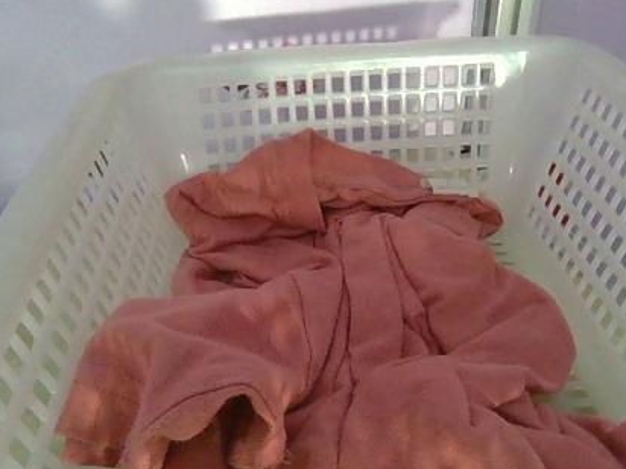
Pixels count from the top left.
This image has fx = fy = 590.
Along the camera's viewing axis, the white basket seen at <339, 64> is 33.0 cm out.
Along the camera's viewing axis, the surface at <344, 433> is 18.1 cm out.
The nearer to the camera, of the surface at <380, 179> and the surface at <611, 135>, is the surface at <611, 135>.
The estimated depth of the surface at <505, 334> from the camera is 23.7 cm.
